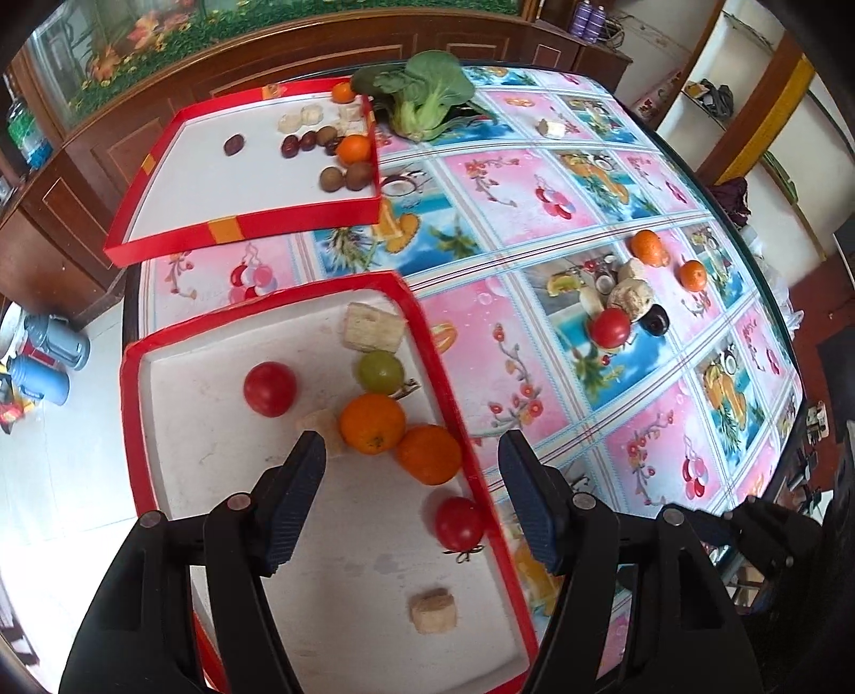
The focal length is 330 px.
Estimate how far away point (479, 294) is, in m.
0.241
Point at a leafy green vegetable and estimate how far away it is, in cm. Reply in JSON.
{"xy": [422, 87], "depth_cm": 24.7}
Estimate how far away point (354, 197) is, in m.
0.263
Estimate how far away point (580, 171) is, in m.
0.315
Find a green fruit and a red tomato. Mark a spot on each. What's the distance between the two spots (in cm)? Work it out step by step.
Green fruit: pixel (378, 372), depth: about 18.9 cm
Red tomato: pixel (458, 521), depth: about 16.1 cm
Offset in the image plane: about 9.3 cm
Depth offset = 18.9 - 16.1 = 2.8 cm
Straight-line distance = sqrt(offset in the image plane^2 + depth offset^2) = sqrt(9.3^2 + 2.8^2) = 9.7 cm
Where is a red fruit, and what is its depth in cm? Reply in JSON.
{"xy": [609, 329], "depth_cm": 21.6}
